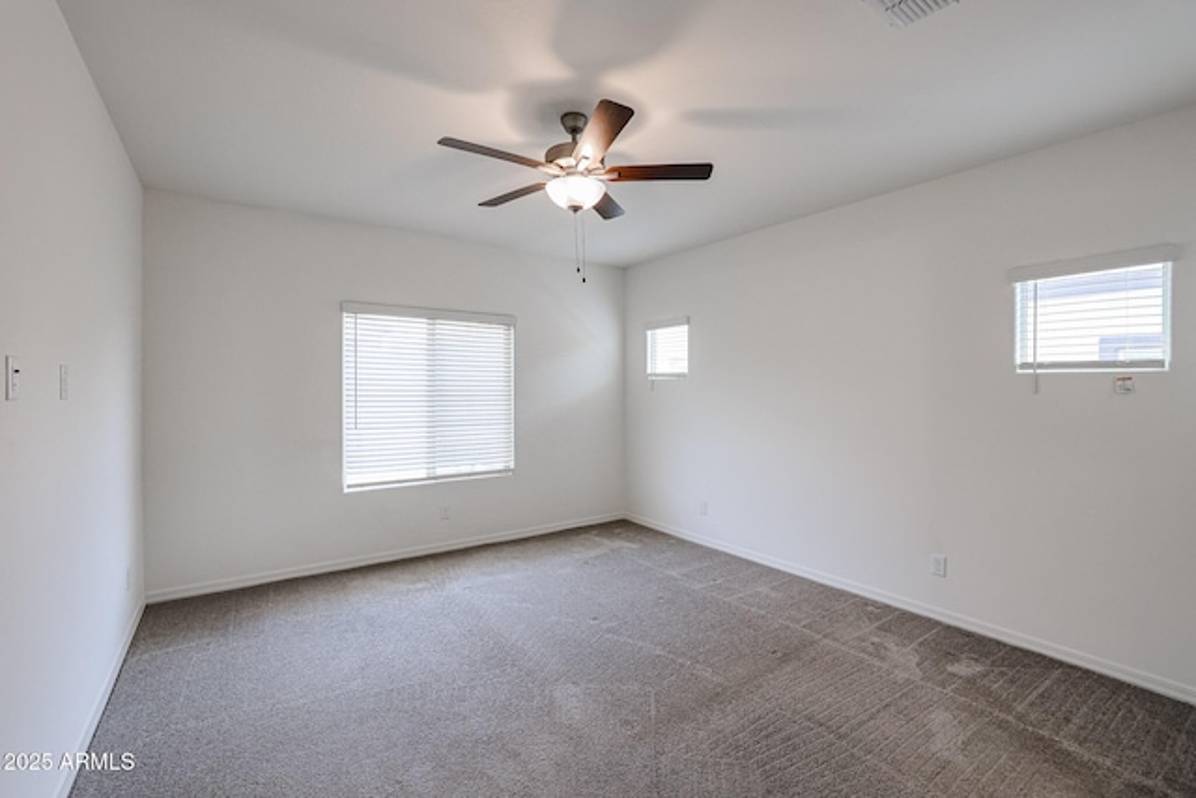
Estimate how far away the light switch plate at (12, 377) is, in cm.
150.8
